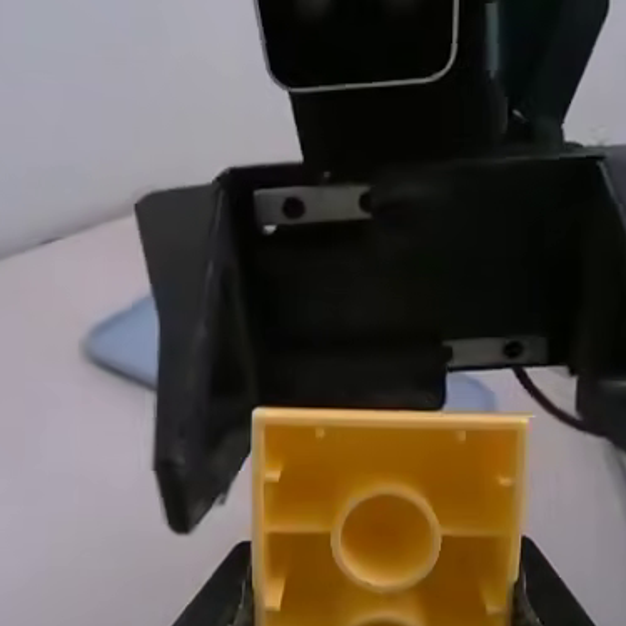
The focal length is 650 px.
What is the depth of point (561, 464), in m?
0.673
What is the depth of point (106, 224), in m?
0.833
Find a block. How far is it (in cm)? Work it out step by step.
Location: (388, 513)
Edges: (254, 573), (516, 573)
Span in the image = 516 - 254 = 262 px
True span: about 3.2 cm
Distance from the camera = focal length * true span / span in the image = 650 * 3.2 / 262 = 7.9 cm
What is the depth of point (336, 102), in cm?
15.8
